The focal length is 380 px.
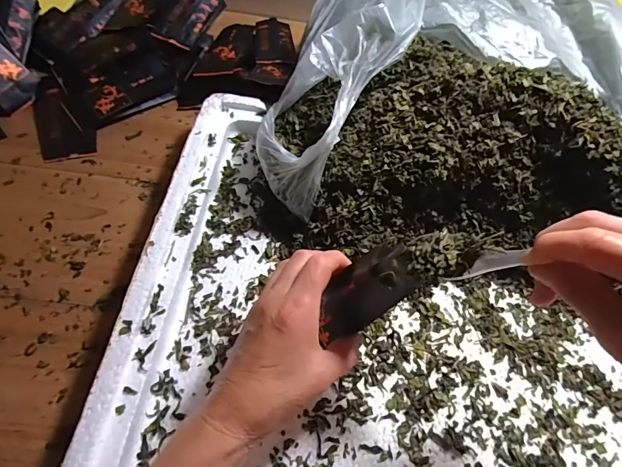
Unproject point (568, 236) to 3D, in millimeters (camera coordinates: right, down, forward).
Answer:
(135, 2, 194)

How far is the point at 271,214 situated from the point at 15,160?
0.308 meters

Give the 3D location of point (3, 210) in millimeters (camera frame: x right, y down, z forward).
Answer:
(-323, -25, 417)

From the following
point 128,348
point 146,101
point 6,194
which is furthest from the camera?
point 146,101

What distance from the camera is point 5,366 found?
13.39 inches

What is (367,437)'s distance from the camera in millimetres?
313

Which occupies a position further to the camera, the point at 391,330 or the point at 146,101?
the point at 146,101

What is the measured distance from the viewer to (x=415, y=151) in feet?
1.153

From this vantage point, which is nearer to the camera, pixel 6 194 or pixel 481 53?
pixel 481 53

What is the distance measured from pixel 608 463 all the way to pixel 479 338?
0.439 ft

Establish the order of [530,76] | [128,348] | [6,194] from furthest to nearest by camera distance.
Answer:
[6,194], [530,76], [128,348]

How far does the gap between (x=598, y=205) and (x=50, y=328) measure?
51.6cm

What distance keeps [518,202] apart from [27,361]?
1.539 ft

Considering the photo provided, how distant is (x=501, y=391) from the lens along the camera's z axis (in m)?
0.336

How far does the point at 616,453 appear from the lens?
1.036 feet

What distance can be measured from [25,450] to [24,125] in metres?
0.365

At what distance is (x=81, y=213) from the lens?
0.420 m

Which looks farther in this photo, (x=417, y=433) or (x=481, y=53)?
(x=481, y=53)

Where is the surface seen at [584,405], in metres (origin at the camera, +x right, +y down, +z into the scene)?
(0.244, 0.153, 0.335)

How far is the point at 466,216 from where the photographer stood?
0.375 m

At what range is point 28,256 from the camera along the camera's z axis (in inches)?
15.48

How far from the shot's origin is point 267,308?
0.260m

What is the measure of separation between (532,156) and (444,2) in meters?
0.191
